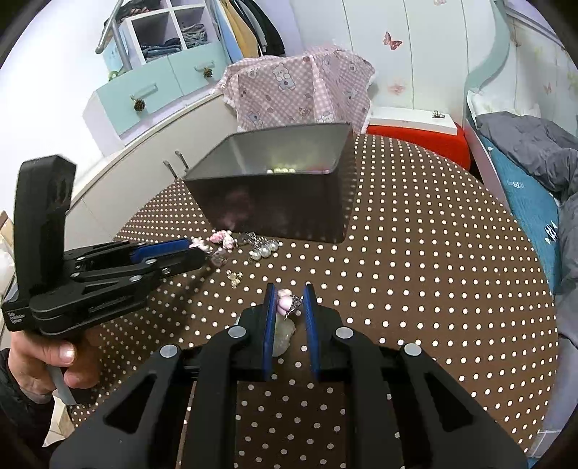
The pale jade pendant at column 284, row 337 lies at roughly 130 mm from the camera.
The depth of the red stool at column 447, row 144 is 957 mm.
In terms of distance to the camera, between the spot at pixel column 451, row 149 and the spot at pixel column 449, row 284 the larger belongs to the spot at pixel column 451, row 149.
By my estimate, the small pink charm at column 285, row 303 is 124 mm from the camera.
Taking the spot at pixel column 314, row 319 as the reference, the spot at pixel column 315, row 238 is farther away by 96 mm.
